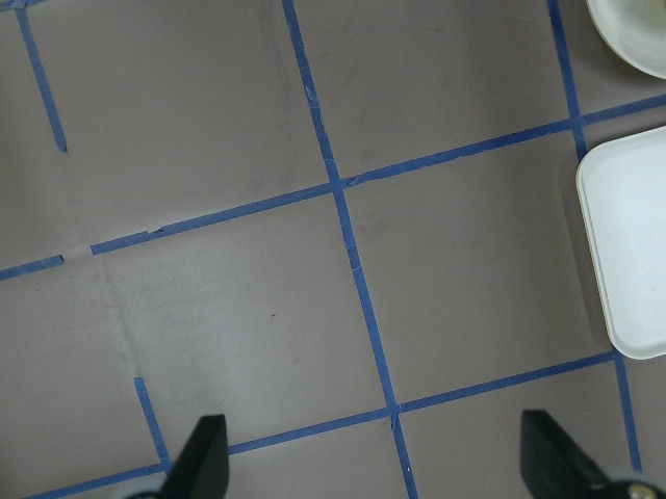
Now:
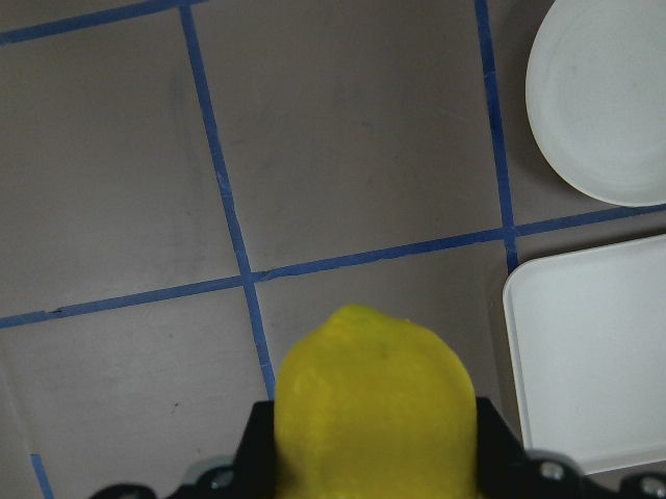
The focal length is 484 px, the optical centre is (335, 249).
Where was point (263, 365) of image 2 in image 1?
[355, 269]
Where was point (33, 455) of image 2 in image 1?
[136, 379]
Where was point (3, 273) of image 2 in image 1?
[108, 198]
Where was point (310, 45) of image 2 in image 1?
out of view
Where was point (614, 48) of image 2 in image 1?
out of view
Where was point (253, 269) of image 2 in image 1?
[341, 176]
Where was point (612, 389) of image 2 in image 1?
out of view
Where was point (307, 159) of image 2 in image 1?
[387, 67]
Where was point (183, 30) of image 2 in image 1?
out of view
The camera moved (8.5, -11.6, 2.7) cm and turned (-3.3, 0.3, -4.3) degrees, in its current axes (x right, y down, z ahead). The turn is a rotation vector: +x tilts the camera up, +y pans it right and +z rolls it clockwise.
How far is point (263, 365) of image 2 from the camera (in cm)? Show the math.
Match in image 1: (355, 269)
Lens distortion: small
Without the rotation = (355, 269) rotated by (3.3, -0.3, 4.3) degrees = (352, 242)
Parallax in y = 242 - 365 = -123 px
Pixels from centre = 242 - 249 = -7 px
Depth = (focal length * move down - pixels from centre * move ahead) / parallax = (484 * (-11.6) - (-7) * 2.7) / (-123) = (-5614.4 - (-18.9)) / (-123) = -5595.5 / (-123) = 45.5 cm
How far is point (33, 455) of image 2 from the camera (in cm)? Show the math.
Match in image 1: (136, 379)
Lens distortion: small
Without the rotation = (136, 379) rotated by (3.3, -0.3, 4.3) degrees = (128, 335)
Parallax in y = 335 - 455 = -120 px
Pixels from centre = 335 - 249 = 86 px
Depth = (focal length * move down - pixels from centre * move ahead) / parallax = (484 * (-11.6) - 86 * 2.7) / (-120) = (-5614.4 - 232.2) / (-120) = -5846.6 / (-120) = 48.7 cm
